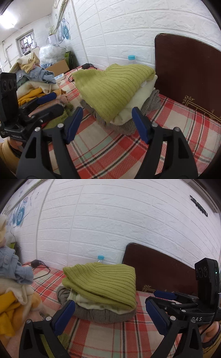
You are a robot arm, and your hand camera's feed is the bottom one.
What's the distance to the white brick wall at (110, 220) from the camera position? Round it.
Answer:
37 centimeters
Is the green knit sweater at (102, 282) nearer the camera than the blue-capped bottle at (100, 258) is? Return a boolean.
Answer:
true
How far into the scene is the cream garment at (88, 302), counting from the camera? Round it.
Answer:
23 centimeters
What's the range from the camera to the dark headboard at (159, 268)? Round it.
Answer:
40 centimeters
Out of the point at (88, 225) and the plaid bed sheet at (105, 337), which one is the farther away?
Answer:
the point at (88, 225)
